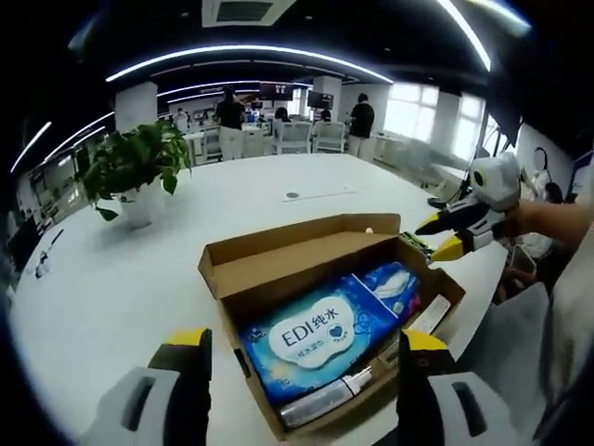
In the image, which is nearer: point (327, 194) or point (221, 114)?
point (327, 194)

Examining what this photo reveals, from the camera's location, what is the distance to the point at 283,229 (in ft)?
1.22

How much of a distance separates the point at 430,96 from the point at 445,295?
5.24m

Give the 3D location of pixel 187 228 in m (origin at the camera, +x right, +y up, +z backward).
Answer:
(-0.304, 0.036, -0.431)

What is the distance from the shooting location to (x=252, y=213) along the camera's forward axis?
0.50 m

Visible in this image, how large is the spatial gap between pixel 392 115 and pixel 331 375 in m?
5.65

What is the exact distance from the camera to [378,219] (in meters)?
0.36

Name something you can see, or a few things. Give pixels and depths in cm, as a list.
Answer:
- slim white tube (320, 400): 15.6 cm
- box lid (297, 242): 38.9 cm
- open cardboard shoe box (243, 262): 30.7 cm

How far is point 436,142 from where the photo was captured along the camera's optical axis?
329.7cm

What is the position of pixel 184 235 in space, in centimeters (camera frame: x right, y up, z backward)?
(-29.5, 1.6, -40.7)

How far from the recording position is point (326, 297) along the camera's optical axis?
24.9cm

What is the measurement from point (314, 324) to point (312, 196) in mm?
460

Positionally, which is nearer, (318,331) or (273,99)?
(318,331)

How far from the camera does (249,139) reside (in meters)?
2.57

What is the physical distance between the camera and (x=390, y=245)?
12.03 inches

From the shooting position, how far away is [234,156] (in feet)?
8.15

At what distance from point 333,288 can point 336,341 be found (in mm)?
75

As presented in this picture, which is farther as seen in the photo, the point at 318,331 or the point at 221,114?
the point at 221,114
